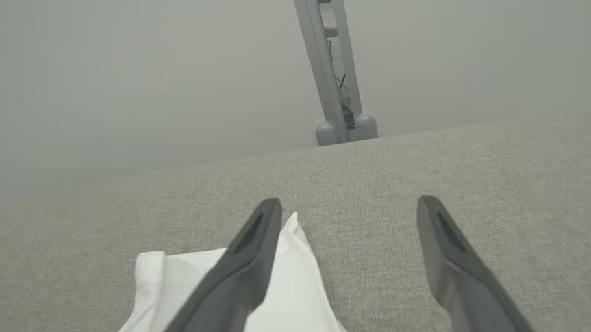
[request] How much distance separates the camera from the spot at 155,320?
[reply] 17.3 cm.
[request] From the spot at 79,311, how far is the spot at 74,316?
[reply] 0.4 cm.
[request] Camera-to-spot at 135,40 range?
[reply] 57.1 cm.
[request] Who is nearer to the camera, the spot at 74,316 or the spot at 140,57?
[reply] The spot at 74,316.
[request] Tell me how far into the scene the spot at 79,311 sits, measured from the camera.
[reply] 23.2 cm.
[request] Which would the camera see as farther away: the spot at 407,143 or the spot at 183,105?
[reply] The spot at 183,105.
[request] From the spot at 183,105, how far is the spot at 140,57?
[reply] 9.8 cm.
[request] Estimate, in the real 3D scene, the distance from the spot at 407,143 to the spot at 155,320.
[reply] 24.8 cm.
